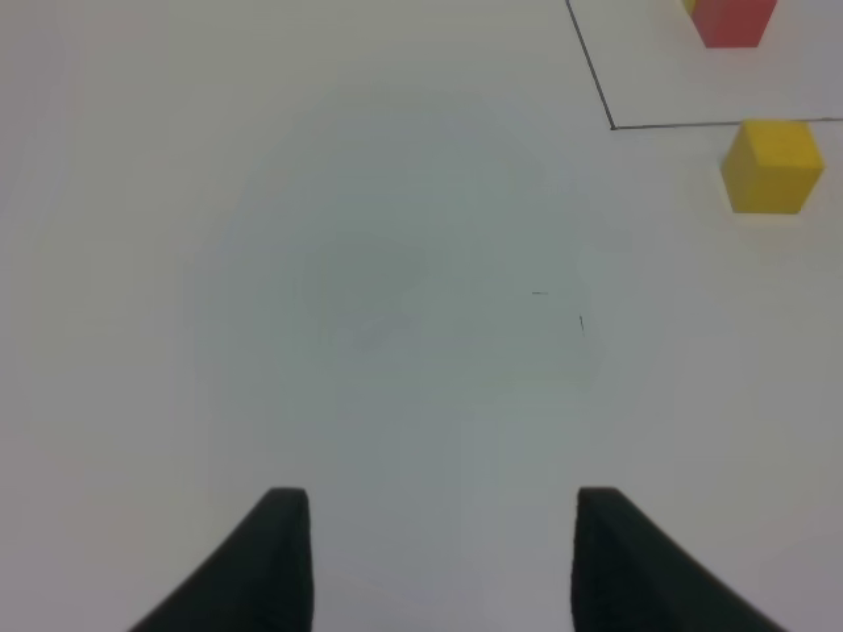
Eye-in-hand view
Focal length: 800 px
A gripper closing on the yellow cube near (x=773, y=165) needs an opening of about 5 cm.
